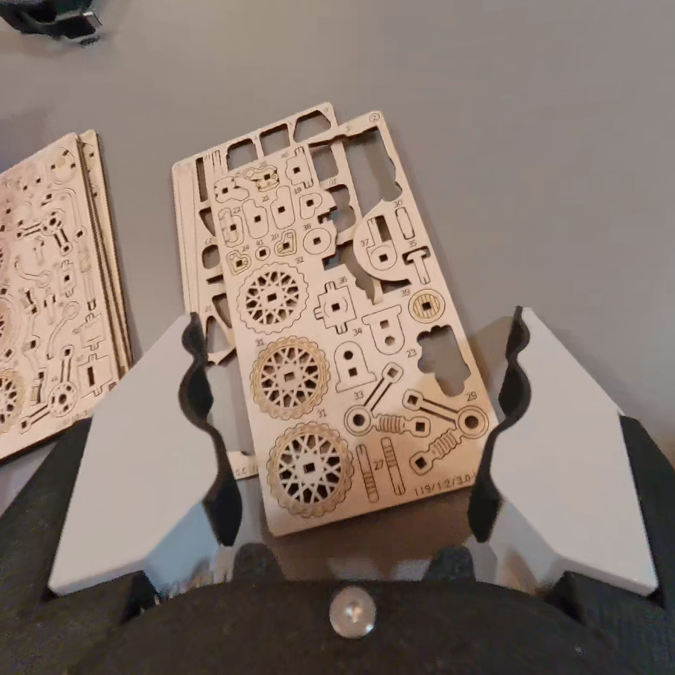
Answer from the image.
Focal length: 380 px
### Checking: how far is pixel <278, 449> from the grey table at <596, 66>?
Roughly 8.2 in.

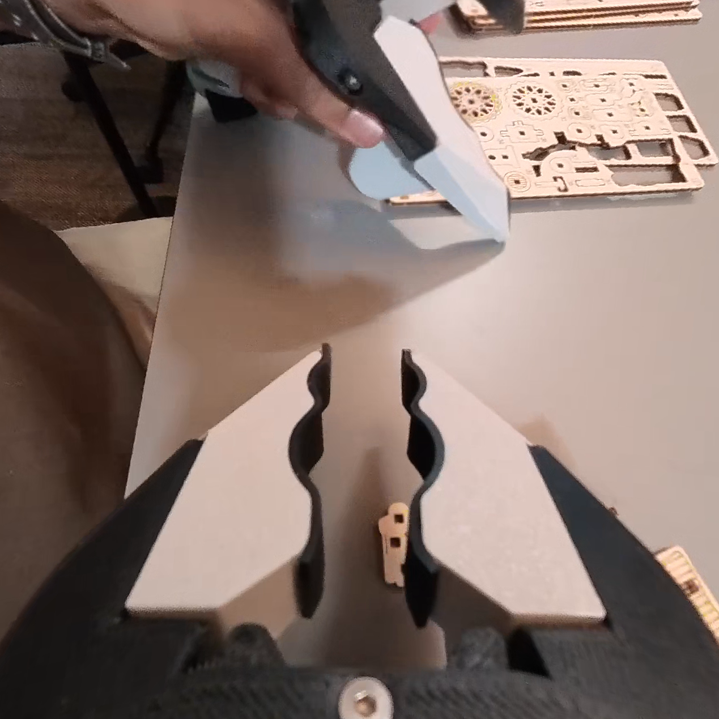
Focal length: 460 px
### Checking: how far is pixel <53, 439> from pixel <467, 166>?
Roughly 7.2 in.

